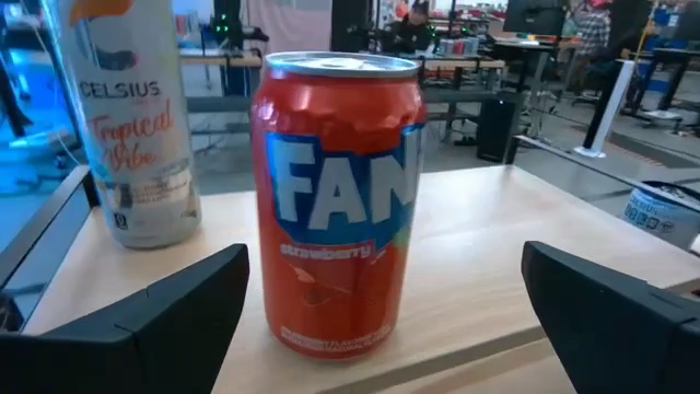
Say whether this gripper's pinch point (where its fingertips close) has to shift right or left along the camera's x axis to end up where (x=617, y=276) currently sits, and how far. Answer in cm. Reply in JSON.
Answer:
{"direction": "right", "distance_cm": 5.0}

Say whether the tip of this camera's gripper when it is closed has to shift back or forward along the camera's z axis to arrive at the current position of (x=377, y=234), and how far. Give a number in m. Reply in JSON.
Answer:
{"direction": "forward", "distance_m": 0.020}

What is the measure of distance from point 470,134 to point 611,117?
4.394 ft

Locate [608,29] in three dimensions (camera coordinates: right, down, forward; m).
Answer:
(3.711, -2.472, 5.070)

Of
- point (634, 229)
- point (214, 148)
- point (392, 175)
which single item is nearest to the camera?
point (392, 175)

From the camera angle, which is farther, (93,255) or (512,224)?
(512,224)

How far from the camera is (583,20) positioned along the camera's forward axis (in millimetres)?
5116

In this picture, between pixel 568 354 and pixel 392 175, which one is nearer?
pixel 568 354

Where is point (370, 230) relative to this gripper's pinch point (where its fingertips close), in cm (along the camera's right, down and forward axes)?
(-0.4, -0.8, 1.7)

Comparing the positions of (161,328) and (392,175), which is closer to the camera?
(161,328)

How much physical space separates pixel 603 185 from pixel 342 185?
3.586 metres

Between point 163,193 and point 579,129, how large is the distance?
5318 mm

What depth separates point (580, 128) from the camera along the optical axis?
454.2cm

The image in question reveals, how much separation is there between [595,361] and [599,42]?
6550 mm

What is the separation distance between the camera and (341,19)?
4899 millimetres

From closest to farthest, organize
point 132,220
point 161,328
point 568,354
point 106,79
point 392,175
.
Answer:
point 161,328 < point 568,354 < point 392,175 < point 106,79 < point 132,220

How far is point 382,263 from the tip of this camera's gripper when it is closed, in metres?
0.029

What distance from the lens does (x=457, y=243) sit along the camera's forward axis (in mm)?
250

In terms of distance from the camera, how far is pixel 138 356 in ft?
0.199

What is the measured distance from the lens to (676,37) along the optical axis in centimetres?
466.9

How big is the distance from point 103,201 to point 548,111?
6.034 m

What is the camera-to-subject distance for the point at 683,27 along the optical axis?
181.56 inches

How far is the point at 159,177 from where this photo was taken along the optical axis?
0.687ft

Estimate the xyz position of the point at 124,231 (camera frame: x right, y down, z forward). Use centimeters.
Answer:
(-14.2, 2.0, 21.8)

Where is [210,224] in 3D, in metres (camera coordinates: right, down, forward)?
(-0.102, 0.018, 0.254)

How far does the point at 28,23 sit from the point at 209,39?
1.161 metres

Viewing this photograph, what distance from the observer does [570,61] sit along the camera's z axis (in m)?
5.029
